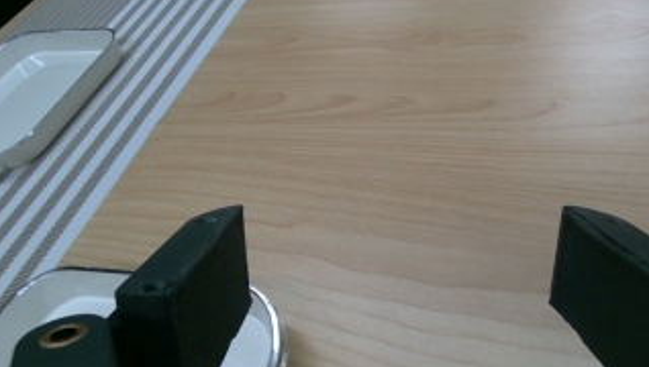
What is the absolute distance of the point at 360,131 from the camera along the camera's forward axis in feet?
0.852

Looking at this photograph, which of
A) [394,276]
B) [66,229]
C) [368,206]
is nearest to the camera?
[394,276]

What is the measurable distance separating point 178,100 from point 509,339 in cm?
27.6

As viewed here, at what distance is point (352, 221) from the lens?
22.2 cm

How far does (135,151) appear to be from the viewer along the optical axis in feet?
1.031

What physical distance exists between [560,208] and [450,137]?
7.0 centimetres

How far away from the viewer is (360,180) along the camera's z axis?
237 millimetres

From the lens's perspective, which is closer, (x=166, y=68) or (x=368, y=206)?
(x=368, y=206)

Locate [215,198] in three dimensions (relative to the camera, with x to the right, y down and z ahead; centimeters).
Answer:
(-6.2, 0.9, 26.3)

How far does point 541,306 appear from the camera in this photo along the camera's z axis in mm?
167

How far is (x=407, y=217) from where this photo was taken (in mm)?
213

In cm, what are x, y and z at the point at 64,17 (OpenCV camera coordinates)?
(-27.5, -17.6, 50.5)

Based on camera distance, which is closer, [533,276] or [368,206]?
[533,276]

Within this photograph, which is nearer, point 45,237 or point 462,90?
point 462,90

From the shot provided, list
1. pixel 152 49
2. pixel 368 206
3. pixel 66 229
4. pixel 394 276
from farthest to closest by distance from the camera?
pixel 152 49 → pixel 66 229 → pixel 368 206 → pixel 394 276

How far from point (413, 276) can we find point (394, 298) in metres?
0.013

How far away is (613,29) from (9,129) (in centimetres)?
44.8

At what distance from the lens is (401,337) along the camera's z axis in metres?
0.178

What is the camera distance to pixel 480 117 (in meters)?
0.237

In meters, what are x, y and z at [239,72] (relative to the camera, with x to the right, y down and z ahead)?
(-0.061, -0.081, 0.336)

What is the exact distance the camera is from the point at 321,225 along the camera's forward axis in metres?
0.227

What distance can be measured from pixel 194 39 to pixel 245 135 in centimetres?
14.5

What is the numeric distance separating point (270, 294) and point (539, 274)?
121mm
